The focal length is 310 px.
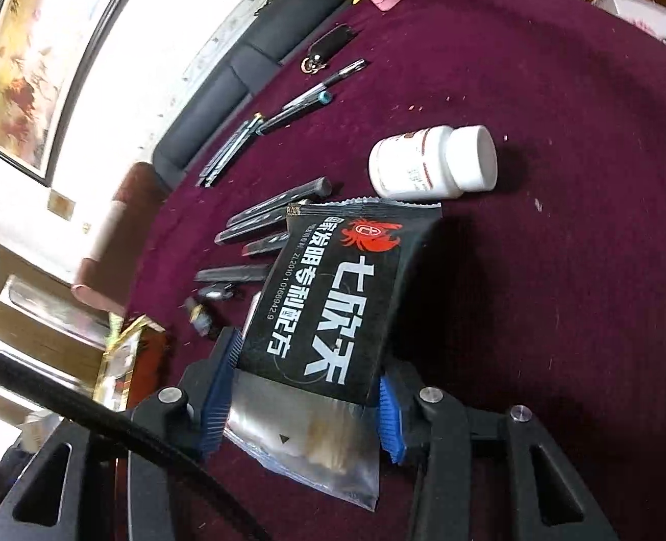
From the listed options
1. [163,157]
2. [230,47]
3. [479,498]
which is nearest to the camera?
[479,498]

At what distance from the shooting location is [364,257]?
4.62 inches

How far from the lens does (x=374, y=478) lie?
92mm

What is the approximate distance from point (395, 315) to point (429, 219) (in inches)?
1.78

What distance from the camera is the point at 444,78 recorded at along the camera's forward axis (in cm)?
19.4

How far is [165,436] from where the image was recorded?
0.191 ft

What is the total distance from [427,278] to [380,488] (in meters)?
0.098

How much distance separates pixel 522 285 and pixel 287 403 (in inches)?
3.98

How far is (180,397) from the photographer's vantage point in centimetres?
7.2

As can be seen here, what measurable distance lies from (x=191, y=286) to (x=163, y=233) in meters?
0.335

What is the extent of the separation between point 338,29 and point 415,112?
0.887 feet

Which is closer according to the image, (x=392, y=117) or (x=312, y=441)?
(x=312, y=441)

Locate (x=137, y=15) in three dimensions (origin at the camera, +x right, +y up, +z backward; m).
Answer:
(-0.934, 1.271, -0.945)

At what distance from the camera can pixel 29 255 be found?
2104 millimetres

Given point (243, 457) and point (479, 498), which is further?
point (243, 457)

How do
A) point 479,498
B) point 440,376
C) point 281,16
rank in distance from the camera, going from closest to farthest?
point 479,498 < point 440,376 < point 281,16

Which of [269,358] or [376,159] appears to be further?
[376,159]

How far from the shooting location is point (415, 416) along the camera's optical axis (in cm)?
7.7

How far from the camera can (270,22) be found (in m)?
1.028

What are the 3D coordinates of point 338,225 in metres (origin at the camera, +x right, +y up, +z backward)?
(0.002, 0.018, -0.130)

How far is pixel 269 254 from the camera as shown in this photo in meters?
0.249

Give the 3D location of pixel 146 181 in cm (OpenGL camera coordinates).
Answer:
(-109.8, 52.2, -158.2)

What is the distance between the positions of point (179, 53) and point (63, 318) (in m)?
2.713
